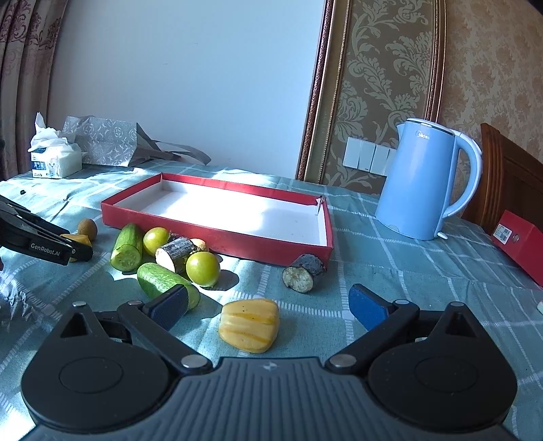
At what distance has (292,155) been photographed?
0.793 m

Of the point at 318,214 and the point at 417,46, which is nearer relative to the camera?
the point at 318,214

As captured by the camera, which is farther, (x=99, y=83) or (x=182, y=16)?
(x=99, y=83)

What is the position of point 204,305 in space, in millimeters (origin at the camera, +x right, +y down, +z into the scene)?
(-59, 73, 221)

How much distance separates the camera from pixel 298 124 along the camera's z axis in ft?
2.467

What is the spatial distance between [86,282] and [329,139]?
681 mm

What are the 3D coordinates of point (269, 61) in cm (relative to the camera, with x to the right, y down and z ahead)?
(0.4, -52.1, 68.5)

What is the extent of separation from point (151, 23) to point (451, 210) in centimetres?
112.1

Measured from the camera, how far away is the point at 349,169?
0.723 metres

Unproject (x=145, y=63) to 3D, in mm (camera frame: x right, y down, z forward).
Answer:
(-462, -606, 725)

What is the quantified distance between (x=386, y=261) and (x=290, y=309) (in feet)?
0.633

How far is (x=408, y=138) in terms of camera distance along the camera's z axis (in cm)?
42.8

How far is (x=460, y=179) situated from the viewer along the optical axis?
718mm

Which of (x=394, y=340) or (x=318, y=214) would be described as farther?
(x=318, y=214)

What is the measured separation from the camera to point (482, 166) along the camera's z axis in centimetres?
34.5

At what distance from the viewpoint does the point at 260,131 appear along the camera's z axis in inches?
30.68

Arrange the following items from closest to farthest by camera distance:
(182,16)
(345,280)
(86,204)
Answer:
(345,280)
(86,204)
(182,16)

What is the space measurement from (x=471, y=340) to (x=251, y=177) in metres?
0.605

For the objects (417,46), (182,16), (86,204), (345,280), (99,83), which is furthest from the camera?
(99,83)

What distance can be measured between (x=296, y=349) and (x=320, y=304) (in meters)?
0.067

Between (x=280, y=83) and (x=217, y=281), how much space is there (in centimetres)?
68.5

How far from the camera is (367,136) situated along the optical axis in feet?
2.230

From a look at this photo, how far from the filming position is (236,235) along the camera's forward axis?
28.1 cm
